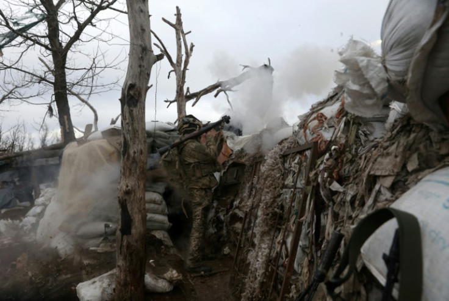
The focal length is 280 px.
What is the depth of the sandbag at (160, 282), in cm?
353.1
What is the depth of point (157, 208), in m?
4.996
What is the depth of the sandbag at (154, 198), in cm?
502.3
